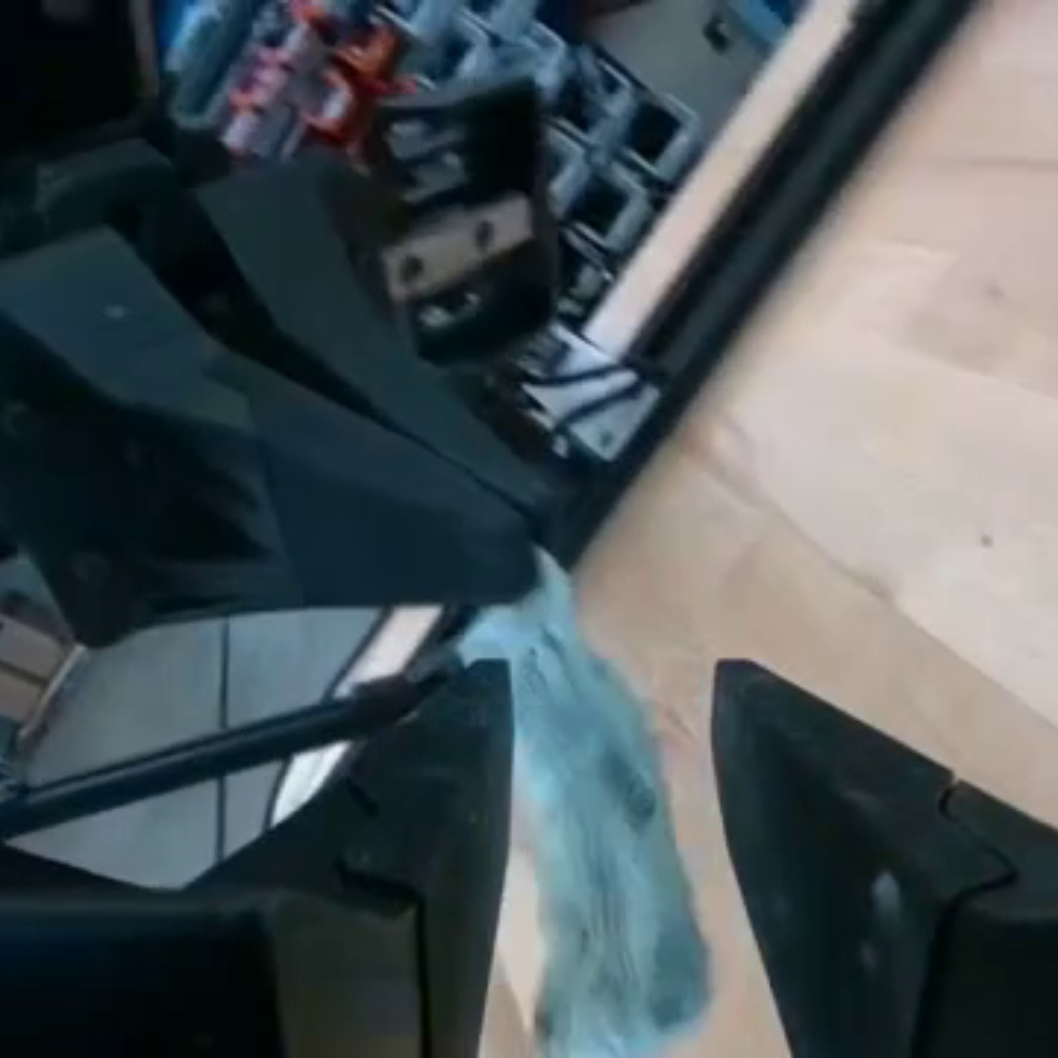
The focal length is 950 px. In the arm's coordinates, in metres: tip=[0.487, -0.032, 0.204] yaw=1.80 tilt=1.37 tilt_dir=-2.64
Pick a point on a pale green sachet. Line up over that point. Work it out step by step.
Pale green sachet: at (589, 771)
Where the gripper would land: (607, 695)
Error right in the image: about -0.001 m
Error up in the image: about -0.010 m
Image right, in the arm's axes = (cos(yaw), sin(yaw)) = (cos(1.80), sin(1.80)) = (-0.227, 0.974)
Image up, in the arm's axes = (-sin(yaw), cos(yaw)) = (-0.974, -0.227)
Move = error right * image right + error up * image up = -0.001 * (-0.227, 0.974) + (-0.010) * (-0.974, -0.227) = (0.010, 0.001) m
Target = tip + move = (0.487, -0.032) + (0.010, 0.001) = (0.497, -0.031) m
Length of the move = sqrt(0.010^2 + 0.001^2) = 0.010 m
Lined up to begin with (within 0.02 m)? 0.010 < 0.02, so yes
